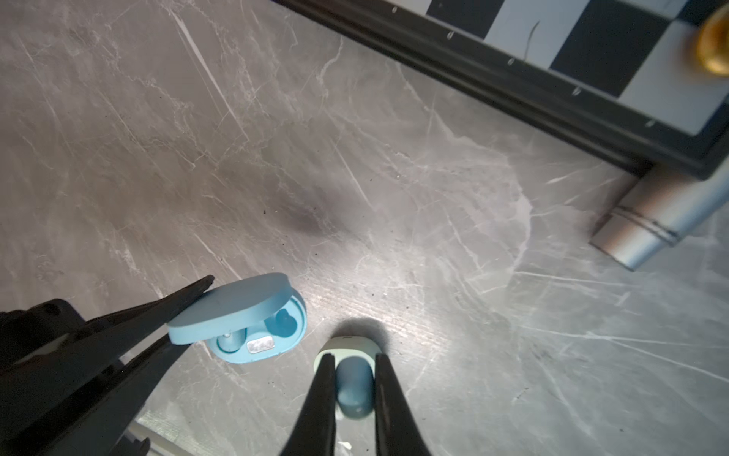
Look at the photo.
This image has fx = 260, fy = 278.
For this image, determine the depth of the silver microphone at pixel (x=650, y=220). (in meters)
0.137
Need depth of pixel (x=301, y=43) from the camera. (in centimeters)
20.6
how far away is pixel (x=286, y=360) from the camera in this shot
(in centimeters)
26.0
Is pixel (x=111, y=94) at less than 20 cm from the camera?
no
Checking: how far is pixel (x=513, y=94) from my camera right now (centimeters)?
14.0
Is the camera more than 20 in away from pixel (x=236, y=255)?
no
